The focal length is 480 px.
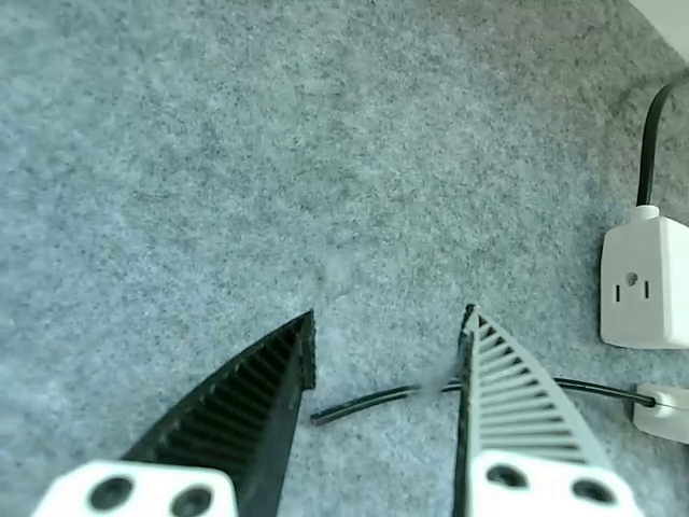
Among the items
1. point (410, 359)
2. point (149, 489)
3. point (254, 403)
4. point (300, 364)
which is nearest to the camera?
point (149, 489)

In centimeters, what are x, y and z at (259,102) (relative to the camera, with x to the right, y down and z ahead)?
(-2.8, -5.2, 16.3)

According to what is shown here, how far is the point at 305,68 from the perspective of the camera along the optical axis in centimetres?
17.1

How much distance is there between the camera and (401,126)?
0.595 ft

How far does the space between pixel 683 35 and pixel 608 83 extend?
64 millimetres

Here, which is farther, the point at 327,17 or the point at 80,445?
the point at 327,17

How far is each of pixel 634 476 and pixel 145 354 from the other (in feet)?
0.613

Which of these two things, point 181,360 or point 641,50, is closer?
point 181,360

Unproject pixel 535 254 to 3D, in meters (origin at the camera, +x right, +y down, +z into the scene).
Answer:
(0.076, -0.002, 0.193)

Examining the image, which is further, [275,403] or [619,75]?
[619,75]

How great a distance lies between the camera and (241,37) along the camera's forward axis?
165 mm

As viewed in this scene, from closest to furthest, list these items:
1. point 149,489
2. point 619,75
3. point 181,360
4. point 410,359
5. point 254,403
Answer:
1. point 149,489
2. point 254,403
3. point 181,360
4. point 410,359
5. point 619,75

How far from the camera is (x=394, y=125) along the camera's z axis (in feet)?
0.592

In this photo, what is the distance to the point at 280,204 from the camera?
159 millimetres

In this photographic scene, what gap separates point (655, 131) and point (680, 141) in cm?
4.6

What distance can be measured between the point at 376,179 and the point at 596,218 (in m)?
0.105

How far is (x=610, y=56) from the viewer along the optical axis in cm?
23.3

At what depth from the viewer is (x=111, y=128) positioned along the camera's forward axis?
144mm

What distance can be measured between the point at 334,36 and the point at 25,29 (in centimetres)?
9.8

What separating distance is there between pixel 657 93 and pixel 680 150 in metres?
0.034

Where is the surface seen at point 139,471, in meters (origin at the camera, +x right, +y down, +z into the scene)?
(-0.031, 0.032, 0.074)

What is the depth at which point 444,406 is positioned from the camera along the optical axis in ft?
0.543

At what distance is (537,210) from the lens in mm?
198
